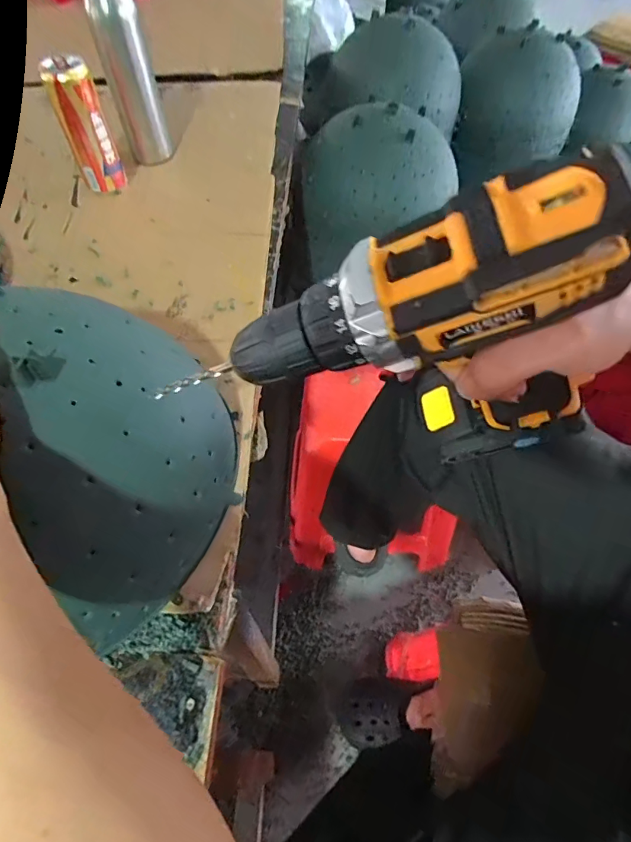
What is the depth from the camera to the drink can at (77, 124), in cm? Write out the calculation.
Opposite edges: (56, 55), (114, 193)
True size across the view ≈ 19.8 cm
Size in the image = √((114 − 56)² + (193 − 55)²) = 150 px
Focal length ≈ 460 px
Distance from the camera = focal length × true size / size in the image = 460 × 19.8 / 150 = 60.7 cm
